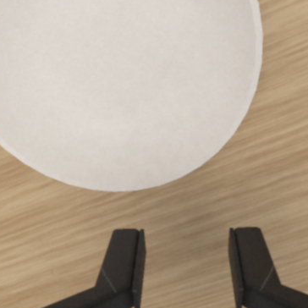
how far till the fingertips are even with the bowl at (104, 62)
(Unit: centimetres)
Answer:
9.4 cm
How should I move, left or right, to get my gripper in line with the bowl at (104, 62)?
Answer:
left
